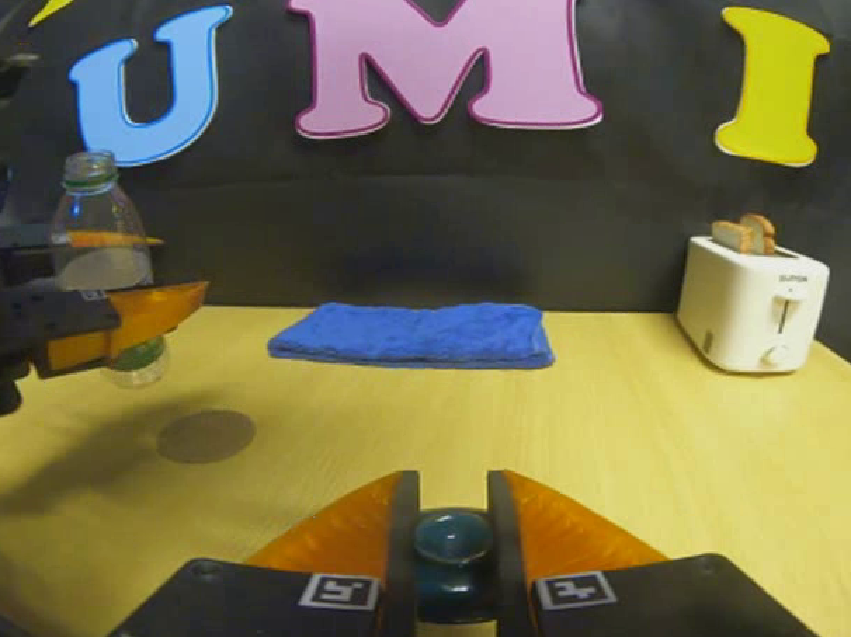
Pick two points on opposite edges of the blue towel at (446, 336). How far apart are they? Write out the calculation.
Actual size ≈ 35.8 cm
Endpoints: (277, 336), (545, 336)
Size in the image = 545 − 277 = 268 px
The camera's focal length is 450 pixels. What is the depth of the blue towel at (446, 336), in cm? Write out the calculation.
Distance = focal length × actual size ÷ size in the image = 450 × 35.8 ÷ 268 = 60.1 cm
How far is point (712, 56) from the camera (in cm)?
42.5
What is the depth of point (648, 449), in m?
0.35
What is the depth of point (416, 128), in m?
0.55
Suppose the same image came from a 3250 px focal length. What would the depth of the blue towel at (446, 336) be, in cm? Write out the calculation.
Distance = focal length × actual size ÷ size in the image = 3250 × 35.8 ÷ 268 = 434.1 cm
